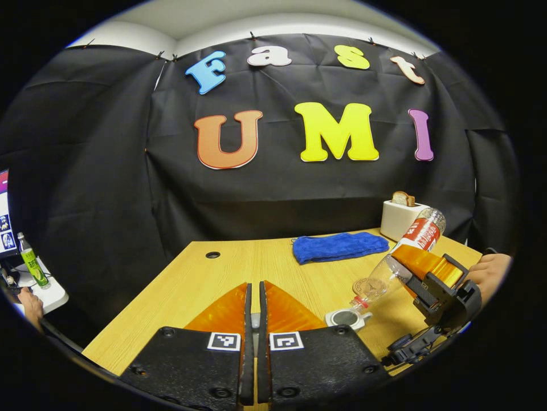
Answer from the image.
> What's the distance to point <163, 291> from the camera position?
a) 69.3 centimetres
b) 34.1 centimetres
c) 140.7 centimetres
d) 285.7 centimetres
b
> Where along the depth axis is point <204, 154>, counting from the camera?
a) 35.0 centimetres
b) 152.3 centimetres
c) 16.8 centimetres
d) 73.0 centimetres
d
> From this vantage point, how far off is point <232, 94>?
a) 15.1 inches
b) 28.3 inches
b
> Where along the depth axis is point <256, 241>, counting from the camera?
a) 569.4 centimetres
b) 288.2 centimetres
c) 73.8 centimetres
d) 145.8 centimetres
c
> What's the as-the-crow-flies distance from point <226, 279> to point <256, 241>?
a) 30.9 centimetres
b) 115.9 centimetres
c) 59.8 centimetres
a
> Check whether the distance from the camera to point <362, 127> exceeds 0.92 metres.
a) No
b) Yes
a
